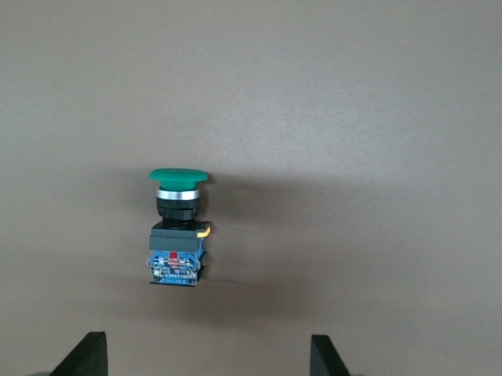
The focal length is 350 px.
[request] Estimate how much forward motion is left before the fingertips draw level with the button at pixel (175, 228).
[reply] around 7.6 centimetres
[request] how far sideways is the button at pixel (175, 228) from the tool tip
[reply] 2.8 centimetres left
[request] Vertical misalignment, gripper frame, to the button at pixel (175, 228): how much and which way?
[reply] 4.3 centimetres up
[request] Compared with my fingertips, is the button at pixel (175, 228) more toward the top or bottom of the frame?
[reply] top
